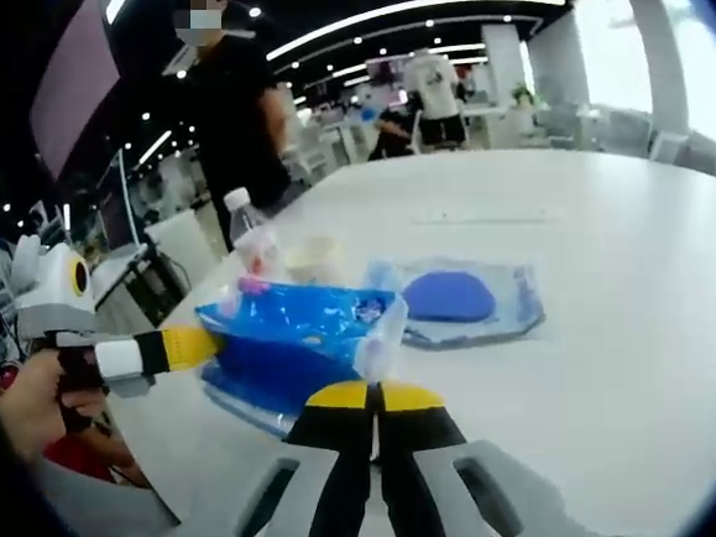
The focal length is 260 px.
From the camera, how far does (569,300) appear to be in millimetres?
227

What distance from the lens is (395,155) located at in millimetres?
2278

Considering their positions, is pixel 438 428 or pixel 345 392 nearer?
pixel 438 428

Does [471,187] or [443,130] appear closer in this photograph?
[471,187]

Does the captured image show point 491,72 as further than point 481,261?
Yes

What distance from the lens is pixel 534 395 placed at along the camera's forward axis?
0.167 meters

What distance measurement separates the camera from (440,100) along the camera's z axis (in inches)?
80.64

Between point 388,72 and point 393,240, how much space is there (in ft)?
10.308

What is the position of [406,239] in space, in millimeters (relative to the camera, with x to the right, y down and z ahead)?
(82, -50, 438)

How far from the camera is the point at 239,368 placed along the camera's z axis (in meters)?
0.150

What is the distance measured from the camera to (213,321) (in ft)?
0.528

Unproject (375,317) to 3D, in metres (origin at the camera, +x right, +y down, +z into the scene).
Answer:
(0.009, 0.027, 0.144)

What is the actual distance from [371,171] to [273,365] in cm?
89.0

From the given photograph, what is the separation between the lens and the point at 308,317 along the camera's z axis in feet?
0.545

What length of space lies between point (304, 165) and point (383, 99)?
52.49 inches

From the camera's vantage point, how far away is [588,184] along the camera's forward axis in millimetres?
431

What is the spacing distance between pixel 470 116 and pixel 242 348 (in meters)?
3.210
